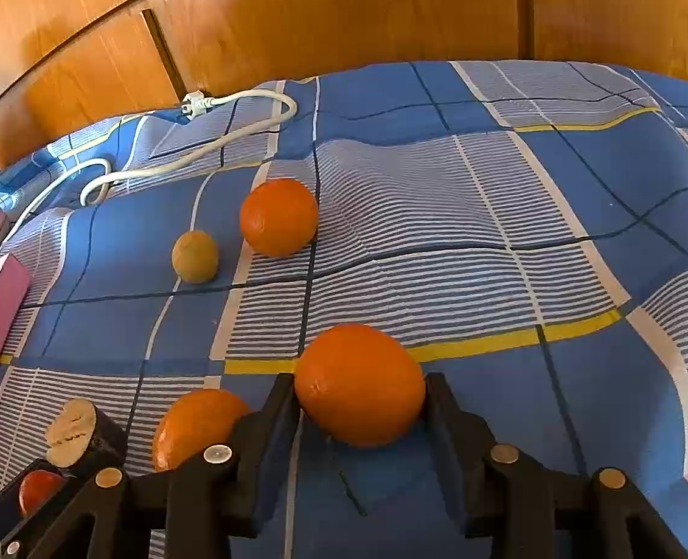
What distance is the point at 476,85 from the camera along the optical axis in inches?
10.81

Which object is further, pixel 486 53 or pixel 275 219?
pixel 486 53

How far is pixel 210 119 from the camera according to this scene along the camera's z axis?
30.7 centimetres

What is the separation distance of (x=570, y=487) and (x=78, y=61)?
54.5cm

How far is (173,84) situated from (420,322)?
0.393 meters

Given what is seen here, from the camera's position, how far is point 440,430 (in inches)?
3.59

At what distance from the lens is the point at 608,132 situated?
0.205 metres

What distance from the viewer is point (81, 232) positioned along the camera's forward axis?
233 millimetres

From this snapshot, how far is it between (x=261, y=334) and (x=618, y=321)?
151 mm

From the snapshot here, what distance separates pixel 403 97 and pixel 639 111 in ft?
0.653

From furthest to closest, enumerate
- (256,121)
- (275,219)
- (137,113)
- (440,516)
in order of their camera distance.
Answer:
1. (137,113)
2. (256,121)
3. (275,219)
4. (440,516)

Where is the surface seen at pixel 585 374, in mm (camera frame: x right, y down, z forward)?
(87, 34, 111)

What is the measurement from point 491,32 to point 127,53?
40.5cm

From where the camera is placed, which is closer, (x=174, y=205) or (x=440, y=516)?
(x=440, y=516)

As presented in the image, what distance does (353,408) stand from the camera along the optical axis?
0.326 feet

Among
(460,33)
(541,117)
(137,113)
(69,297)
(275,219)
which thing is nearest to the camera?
(275,219)

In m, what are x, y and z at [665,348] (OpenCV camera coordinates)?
(0.127, 0.027, 0.105)

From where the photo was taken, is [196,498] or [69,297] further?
[69,297]

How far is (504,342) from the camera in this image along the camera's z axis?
0.129m

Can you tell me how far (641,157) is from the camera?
0.177 metres

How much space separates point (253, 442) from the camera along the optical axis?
0.083 m

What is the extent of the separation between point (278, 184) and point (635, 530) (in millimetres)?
185

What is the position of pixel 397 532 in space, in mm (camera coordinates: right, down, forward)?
(15, 76, 93)
